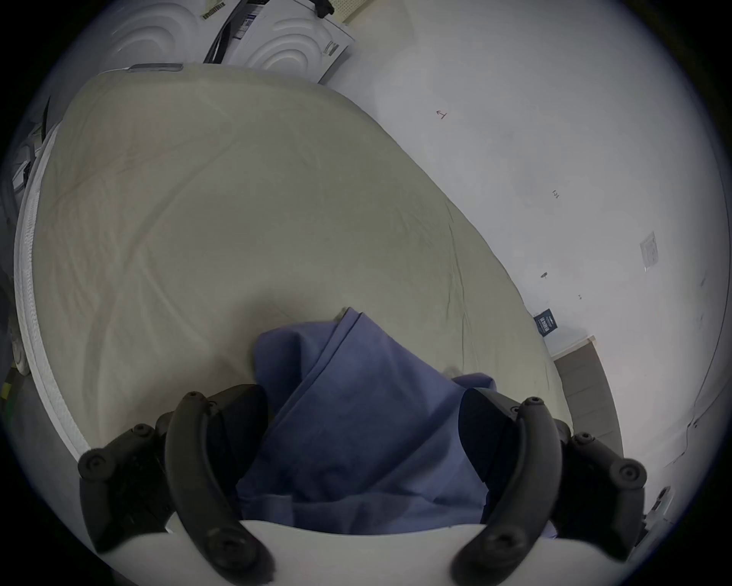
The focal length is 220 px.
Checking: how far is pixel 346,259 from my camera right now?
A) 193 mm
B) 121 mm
A

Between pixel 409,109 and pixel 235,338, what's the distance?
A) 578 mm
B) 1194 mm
B

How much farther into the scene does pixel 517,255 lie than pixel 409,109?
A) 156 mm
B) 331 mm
A

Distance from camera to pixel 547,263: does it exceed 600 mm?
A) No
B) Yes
B

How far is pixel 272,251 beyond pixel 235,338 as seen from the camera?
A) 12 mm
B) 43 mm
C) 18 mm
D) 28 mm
B

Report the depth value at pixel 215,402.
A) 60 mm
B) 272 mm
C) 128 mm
A

